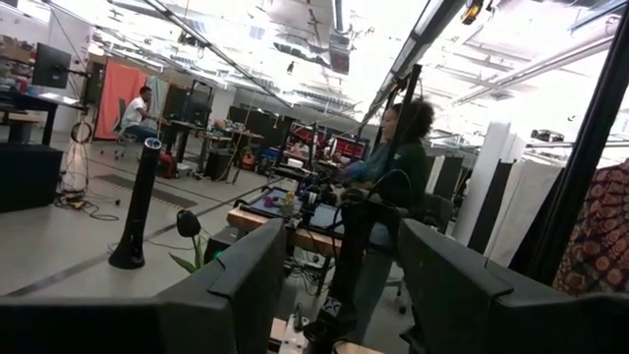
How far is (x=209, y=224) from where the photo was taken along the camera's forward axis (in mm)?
3755

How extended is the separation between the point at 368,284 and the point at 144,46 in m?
5.816

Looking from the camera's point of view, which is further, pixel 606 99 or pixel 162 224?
pixel 162 224

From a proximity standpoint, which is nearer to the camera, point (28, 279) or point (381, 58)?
point (28, 279)

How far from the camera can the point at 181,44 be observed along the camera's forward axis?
557.6 cm

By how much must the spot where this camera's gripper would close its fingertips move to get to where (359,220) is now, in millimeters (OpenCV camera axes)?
(74, 62, 520)

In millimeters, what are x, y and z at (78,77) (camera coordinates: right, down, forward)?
(-2796, -1201, 3695)

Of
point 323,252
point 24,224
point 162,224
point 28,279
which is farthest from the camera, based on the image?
point 162,224

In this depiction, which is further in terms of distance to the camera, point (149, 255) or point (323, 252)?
point (149, 255)

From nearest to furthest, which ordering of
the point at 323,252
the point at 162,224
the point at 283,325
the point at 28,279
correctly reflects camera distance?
the point at 283,325, the point at 323,252, the point at 28,279, the point at 162,224

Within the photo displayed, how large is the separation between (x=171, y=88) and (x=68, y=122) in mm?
1953

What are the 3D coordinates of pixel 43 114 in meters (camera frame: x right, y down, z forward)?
(-2.917, -0.696, 3.368)

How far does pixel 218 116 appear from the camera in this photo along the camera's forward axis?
593.3 centimetres

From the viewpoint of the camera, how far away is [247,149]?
6119mm

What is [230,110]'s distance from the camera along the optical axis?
5.876m

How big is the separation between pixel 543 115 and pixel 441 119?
4.843ft

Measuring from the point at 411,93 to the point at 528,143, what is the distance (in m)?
3.417

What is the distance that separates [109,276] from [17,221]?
3.790 feet

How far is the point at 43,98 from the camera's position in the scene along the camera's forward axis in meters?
3.269

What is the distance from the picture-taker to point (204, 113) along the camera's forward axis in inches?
224.39

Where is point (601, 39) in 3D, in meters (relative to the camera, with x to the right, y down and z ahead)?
(2.395, -1.172, 2.647)

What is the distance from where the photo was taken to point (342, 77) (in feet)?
18.121

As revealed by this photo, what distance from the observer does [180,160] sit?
5.639 meters

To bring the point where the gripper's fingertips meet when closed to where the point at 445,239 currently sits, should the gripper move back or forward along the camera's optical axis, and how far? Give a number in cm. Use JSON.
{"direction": "back", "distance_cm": 2.3}

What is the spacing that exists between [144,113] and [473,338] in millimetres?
6076

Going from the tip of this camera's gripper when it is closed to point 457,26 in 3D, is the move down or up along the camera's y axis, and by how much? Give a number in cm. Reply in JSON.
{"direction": "up", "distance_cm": 160.2}

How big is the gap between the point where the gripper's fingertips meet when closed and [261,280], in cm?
4.2
